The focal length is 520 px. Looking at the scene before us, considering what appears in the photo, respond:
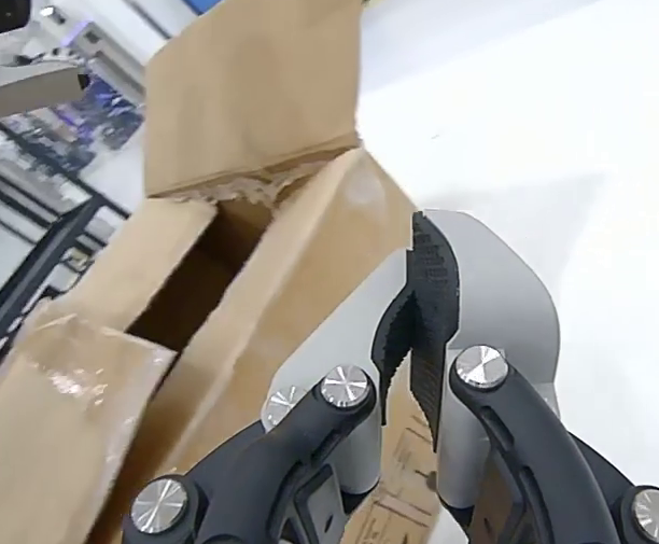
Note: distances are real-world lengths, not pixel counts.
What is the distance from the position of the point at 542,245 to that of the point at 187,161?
27.2cm

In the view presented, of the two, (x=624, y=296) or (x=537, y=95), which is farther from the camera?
(x=537, y=95)

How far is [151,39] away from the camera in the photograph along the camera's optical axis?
4.198 metres

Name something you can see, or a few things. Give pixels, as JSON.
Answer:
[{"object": "box", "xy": [220, 289]}]

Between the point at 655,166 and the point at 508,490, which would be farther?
the point at 655,166

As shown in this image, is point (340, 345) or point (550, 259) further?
point (550, 259)

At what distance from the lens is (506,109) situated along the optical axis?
47.0cm

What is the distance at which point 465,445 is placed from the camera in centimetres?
8.5

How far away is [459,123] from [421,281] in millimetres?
447

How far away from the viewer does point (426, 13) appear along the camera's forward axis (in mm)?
2606

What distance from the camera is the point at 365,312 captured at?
10.7 cm

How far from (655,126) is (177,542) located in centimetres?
37.4

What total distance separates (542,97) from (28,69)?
375 mm

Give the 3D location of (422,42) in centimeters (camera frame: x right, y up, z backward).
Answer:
(39.7, 109.1, -242.1)

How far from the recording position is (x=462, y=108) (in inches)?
20.89

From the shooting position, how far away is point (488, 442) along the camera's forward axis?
8.1 cm

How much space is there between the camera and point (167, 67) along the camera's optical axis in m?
0.456

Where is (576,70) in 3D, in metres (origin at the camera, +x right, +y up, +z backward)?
(0.210, 0.177, -0.423)
